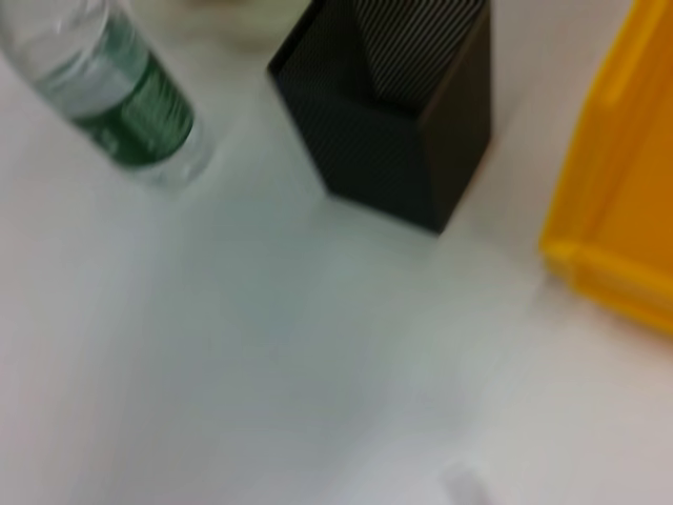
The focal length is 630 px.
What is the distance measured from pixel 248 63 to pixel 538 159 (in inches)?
7.78

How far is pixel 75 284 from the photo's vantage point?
376mm

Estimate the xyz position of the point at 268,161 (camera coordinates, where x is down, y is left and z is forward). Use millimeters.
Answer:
(-56, 45, 384)

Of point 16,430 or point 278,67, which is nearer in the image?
point 278,67

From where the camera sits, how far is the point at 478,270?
0.33 metres

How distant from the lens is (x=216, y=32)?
431 millimetres

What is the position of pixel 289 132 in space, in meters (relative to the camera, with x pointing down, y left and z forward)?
(-0.075, 0.033, 0.390)

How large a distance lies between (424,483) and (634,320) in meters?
0.12

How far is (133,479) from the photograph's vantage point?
320 millimetres

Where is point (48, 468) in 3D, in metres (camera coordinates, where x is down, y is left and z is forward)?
(0.111, 0.152, 0.332)

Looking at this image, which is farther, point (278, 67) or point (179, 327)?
point (179, 327)

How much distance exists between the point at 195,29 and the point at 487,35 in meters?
0.24

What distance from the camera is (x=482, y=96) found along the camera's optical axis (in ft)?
0.98

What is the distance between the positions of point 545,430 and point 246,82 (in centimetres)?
27.4

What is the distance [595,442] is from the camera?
283 millimetres

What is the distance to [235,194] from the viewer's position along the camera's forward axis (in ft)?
1.24

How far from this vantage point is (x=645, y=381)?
0.29 meters

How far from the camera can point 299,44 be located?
0.894 ft

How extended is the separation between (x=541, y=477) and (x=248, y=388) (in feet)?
0.48

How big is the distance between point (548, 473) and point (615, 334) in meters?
0.07

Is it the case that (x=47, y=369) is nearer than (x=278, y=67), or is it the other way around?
(x=278, y=67)
